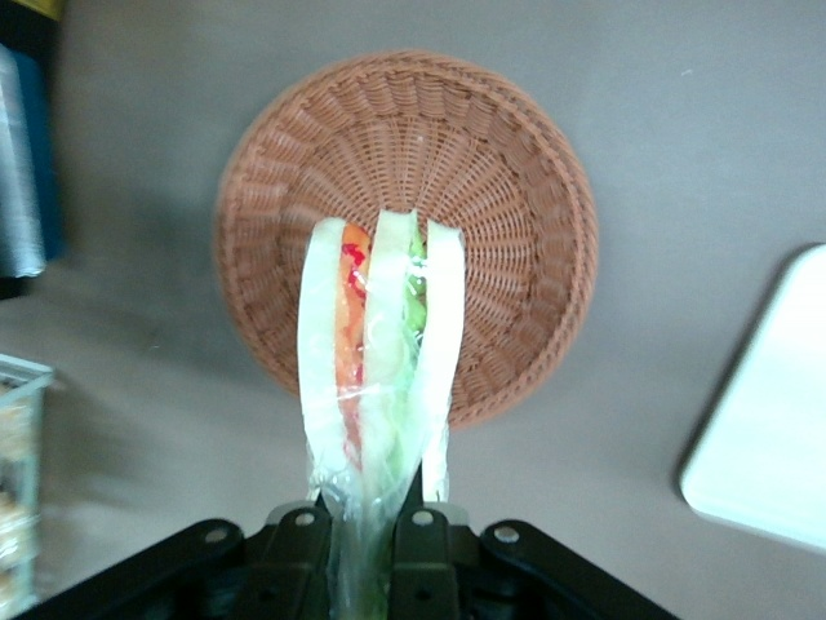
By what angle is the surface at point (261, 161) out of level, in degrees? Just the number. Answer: 55
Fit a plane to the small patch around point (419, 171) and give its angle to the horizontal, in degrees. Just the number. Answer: 1
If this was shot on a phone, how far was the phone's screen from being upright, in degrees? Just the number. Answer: 74
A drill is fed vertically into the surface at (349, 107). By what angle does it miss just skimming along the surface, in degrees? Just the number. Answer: 35
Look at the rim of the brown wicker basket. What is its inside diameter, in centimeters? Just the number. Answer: 27
